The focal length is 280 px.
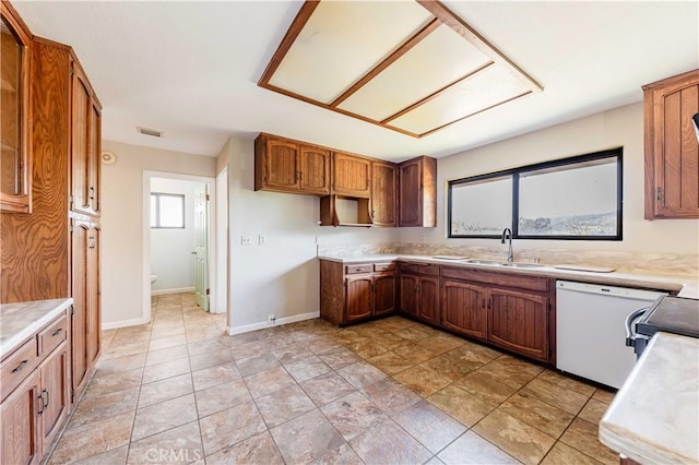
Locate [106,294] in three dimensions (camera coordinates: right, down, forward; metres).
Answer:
(-3.02, 0.77, 3.45)

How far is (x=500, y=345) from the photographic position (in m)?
2.76

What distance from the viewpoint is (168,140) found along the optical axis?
340cm

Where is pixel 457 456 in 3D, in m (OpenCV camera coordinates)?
(0.58, 1.20, 1.49)

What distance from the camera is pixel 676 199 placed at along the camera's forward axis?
199 cm

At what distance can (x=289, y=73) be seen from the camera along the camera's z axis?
1.95 meters

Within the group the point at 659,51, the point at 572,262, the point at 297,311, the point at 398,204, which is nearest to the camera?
the point at 659,51

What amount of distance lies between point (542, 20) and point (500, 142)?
2070 mm

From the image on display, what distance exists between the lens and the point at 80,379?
1966 mm

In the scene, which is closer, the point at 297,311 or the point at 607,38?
the point at 607,38

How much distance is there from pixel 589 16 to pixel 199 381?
3520 millimetres

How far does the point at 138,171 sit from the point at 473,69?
401 cm

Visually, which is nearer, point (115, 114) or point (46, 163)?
point (46, 163)

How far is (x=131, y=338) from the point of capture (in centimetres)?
311

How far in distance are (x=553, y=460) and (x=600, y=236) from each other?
2.15 metres

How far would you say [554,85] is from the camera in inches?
84.1

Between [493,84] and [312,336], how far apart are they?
9.76 ft

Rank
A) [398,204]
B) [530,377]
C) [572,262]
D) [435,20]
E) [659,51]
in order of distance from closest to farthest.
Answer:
[435,20]
[659,51]
[530,377]
[572,262]
[398,204]

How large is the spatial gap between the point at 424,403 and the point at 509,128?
2.81m

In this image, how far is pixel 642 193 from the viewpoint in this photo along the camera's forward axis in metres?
2.39

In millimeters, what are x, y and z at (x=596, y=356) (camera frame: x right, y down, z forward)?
(1920, 962, 2156)

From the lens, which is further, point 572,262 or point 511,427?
point 572,262

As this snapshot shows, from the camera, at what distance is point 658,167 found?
6.73 feet
